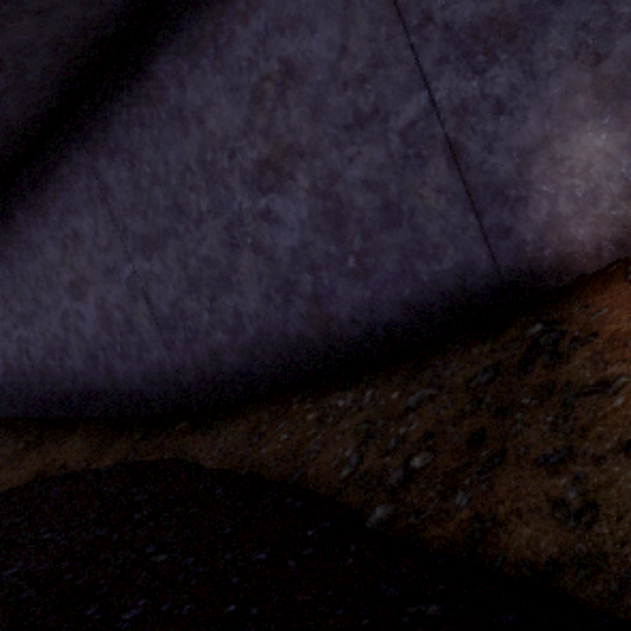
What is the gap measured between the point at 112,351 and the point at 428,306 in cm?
471

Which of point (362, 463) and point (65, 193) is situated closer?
point (362, 463)

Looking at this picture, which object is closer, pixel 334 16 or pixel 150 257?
pixel 334 16

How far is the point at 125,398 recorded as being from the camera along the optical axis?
817cm

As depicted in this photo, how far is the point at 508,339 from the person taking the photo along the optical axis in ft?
12.3

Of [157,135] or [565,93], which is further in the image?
[157,135]

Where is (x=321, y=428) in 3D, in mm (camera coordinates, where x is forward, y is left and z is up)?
(4509, -28, -742)

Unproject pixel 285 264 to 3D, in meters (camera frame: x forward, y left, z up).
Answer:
(5.36, 0.25, 0.40)

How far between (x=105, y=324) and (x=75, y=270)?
750 millimetres

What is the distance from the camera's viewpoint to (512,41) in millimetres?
3597

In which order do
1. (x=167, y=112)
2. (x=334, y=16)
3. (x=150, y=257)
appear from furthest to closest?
(x=150, y=257) > (x=167, y=112) > (x=334, y=16)

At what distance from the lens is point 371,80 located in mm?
4257

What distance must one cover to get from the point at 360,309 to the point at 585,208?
1.78m

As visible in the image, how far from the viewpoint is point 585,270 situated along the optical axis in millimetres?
3746

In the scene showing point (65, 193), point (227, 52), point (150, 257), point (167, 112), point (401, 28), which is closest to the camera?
point (401, 28)

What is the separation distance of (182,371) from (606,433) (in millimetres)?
5126

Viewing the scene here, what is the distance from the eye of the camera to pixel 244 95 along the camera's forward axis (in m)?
5.05

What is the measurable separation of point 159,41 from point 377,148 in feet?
7.66

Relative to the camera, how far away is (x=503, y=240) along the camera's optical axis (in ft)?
13.2

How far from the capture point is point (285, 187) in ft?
16.7

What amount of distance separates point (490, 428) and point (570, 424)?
0.47 meters

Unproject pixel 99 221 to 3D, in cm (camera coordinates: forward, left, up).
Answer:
(718, 233, 101)

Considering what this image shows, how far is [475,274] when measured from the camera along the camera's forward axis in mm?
4213
